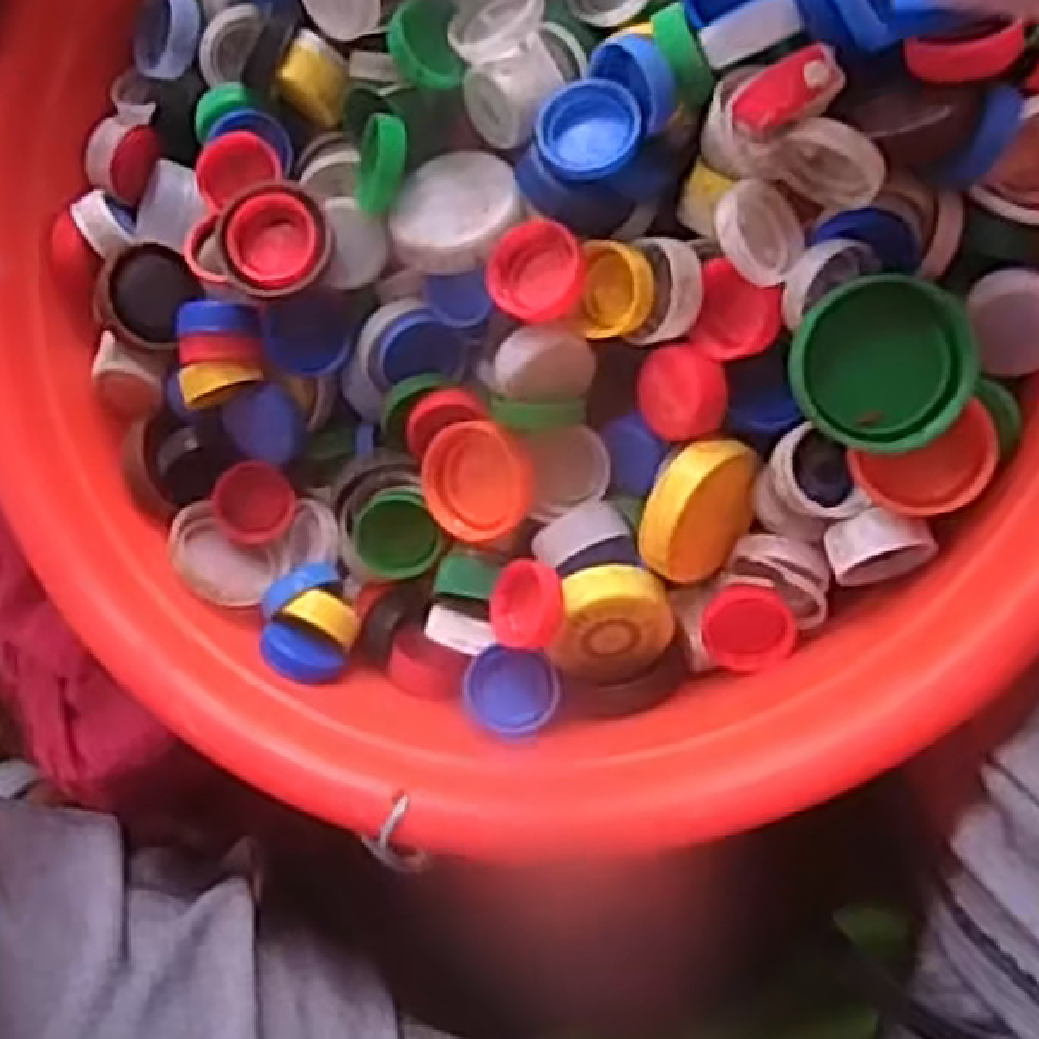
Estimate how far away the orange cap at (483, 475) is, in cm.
41.8
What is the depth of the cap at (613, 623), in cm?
40.2
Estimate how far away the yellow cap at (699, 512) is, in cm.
39.8
